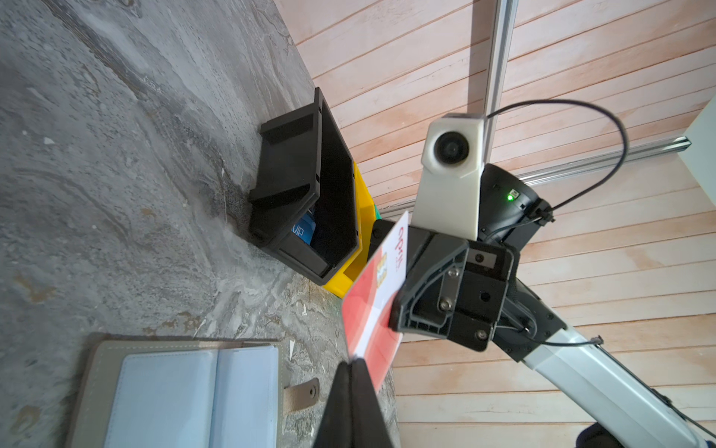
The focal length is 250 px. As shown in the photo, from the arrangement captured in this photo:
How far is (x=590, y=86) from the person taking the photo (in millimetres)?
605

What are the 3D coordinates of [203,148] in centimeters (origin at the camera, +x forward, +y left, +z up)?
(21.4, 12.5, 6.6)

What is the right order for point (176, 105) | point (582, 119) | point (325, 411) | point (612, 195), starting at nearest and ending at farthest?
point (325, 411) < point (176, 105) < point (582, 119) < point (612, 195)

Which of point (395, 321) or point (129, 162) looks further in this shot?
point (129, 162)

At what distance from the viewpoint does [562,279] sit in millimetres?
731

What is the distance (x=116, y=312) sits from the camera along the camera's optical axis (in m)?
0.14

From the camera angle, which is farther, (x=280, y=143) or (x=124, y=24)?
(x=280, y=143)

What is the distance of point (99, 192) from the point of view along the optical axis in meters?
0.14

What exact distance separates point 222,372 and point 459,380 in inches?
29.62

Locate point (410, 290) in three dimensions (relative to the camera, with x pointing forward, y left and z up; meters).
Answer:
(0.125, -0.030, -0.028)

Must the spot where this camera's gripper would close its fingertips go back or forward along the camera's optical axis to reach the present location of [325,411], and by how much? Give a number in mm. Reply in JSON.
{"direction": "back", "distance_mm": 24}

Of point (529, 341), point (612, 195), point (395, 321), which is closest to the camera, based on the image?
point (395, 321)

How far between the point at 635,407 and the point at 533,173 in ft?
2.48

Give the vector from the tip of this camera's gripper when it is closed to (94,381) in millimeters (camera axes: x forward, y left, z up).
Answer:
(23, 119, -15)

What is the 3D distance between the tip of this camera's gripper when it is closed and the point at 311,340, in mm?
244

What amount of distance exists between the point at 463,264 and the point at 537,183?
888mm

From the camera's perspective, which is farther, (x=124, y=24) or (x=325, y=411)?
(x=124, y=24)

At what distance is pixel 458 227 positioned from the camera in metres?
0.18

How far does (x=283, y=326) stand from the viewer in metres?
0.27

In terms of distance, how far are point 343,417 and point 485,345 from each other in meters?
0.14

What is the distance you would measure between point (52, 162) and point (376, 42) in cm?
53.9

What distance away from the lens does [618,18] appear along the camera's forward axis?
0.49m

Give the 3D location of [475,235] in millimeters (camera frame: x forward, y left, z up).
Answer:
(176, -88, -3)

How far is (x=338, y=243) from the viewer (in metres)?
0.33

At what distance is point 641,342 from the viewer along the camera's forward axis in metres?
0.63

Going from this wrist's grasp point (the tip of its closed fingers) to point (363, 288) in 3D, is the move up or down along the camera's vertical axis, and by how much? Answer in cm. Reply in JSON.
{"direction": "up", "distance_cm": 3.2}

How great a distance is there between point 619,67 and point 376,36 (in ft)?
1.85
